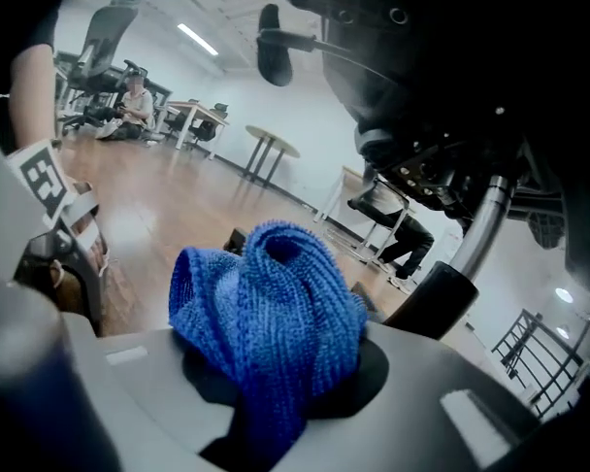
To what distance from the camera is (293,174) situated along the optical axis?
2.57 metres

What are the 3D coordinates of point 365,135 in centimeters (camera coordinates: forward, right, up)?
(22.3, 13.0, 18.2)

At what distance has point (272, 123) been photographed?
241.0 centimetres

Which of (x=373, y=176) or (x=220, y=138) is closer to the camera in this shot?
(x=373, y=176)

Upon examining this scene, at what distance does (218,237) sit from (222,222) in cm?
12.9

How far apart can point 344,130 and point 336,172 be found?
2.732ft

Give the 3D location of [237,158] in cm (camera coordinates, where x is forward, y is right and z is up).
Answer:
(258.9, -113.5, 154.1)

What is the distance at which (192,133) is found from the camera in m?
2.26

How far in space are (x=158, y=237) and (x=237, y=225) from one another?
33.1cm

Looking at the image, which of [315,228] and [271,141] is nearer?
[315,228]

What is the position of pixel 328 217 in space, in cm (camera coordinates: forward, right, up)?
(250.9, 58.3, 32.9)

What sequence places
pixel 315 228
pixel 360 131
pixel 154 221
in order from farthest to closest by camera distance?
pixel 315 228 → pixel 154 221 → pixel 360 131

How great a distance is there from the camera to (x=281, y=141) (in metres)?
1.95

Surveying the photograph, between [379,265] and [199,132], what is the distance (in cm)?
382.1

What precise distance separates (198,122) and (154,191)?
3159mm

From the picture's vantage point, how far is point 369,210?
115.0 centimetres

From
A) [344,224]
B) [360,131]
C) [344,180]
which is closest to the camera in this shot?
[360,131]

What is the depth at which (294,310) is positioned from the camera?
61 millimetres

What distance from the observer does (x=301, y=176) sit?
2.56 m

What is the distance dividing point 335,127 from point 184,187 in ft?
9.04

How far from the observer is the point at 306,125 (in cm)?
235.8

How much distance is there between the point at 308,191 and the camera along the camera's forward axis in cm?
259.6

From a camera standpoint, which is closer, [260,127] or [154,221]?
[154,221]
